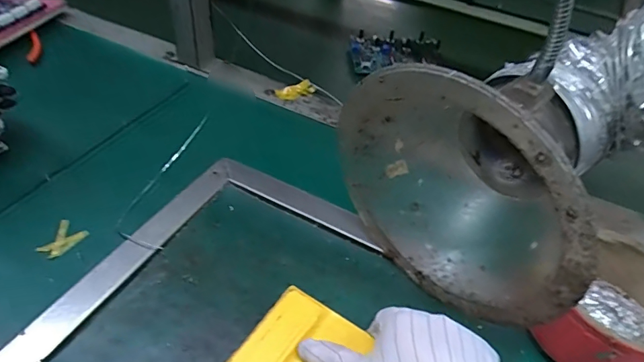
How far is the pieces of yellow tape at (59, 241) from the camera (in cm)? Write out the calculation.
Opposite edges: (68, 220), (39, 252)
Actual span ≈ 4.0 cm
Span in the image = sqrt((68 - 39)^2 + (252 - 220)^2) = 43 px
Focal length ≈ 450 px
Distance = focal length * actual span / span in the image = 450 * 4.0 / 43 = 41.9 cm
